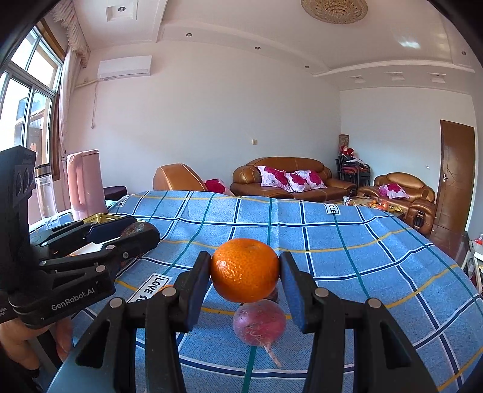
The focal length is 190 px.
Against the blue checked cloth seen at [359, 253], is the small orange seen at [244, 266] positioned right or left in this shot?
left

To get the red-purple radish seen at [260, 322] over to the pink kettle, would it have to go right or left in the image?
left

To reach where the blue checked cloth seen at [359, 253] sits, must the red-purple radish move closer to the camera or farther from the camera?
farther

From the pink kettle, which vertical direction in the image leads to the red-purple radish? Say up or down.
down

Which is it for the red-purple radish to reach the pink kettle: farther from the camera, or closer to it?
farther

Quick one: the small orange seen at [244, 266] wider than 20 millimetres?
yes

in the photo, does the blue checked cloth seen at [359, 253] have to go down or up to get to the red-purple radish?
down

